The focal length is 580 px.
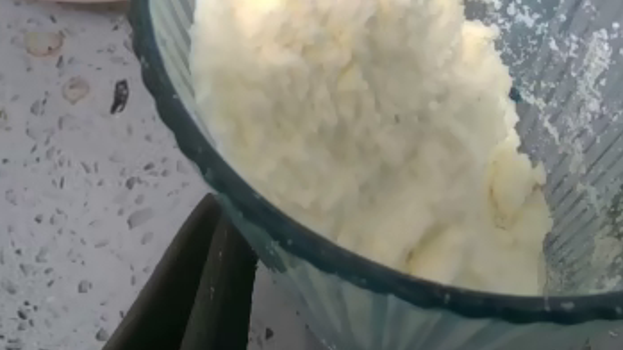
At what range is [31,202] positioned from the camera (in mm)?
178

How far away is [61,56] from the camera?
195 millimetres

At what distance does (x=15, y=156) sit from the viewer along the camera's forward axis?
0.183 metres

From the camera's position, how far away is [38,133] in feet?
0.608

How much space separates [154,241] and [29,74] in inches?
2.63

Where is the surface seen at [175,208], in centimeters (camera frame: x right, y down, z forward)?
(-3.9, 1.0, 17.6)

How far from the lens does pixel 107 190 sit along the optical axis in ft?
0.586

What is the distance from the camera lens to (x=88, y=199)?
0.178 metres

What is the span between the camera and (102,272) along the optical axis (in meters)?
0.170

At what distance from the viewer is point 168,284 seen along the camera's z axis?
9.3 cm

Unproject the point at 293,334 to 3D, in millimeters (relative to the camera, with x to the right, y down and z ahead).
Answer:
(-5, 45, 162)

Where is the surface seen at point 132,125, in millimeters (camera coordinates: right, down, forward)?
(-53, -14, 186)

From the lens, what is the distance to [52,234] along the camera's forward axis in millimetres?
174
